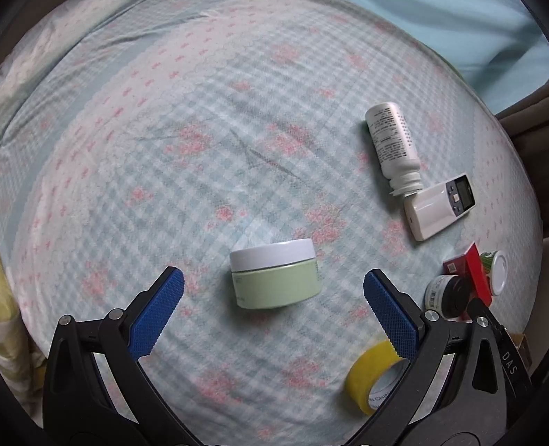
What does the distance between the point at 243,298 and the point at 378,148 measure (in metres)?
0.206

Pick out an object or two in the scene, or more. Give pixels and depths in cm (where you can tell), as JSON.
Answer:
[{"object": "bed sheet", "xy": [240, 153], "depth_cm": 21.3}, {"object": "yellow tape roll", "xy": [370, 382]}, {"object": "green jar", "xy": [275, 279], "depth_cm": 13.7}]

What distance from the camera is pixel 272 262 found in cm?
13.8

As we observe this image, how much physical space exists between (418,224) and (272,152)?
183 millimetres

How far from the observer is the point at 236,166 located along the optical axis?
0.690 feet

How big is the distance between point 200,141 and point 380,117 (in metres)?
0.201

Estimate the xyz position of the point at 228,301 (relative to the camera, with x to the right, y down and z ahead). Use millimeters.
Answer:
(-43, 74, 189)

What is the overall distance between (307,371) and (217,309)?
115 mm

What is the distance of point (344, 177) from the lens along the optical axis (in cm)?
21.8

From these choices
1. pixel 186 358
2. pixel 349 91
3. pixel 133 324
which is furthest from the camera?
pixel 349 91

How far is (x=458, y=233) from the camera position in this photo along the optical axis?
8.90 inches

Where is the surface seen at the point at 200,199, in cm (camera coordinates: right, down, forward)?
(-7.2, -2.3, 20.2)

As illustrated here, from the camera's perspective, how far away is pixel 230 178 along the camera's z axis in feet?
0.682

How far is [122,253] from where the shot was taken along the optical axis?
18.4 centimetres

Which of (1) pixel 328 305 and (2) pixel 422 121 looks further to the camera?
(2) pixel 422 121

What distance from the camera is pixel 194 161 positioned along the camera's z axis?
0.207 m

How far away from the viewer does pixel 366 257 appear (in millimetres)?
209
